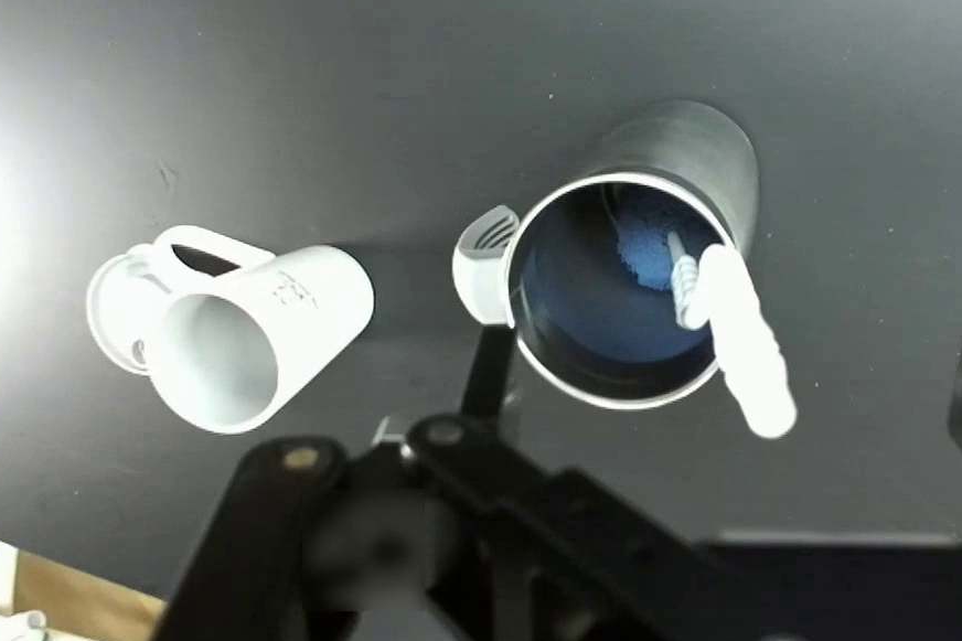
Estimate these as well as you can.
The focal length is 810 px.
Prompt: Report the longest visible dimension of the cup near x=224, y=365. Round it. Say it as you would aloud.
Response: Fourteen centimetres.

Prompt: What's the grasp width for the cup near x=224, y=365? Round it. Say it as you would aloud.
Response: Eight centimetres.

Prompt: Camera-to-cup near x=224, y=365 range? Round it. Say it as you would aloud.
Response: Forty-nine centimetres.

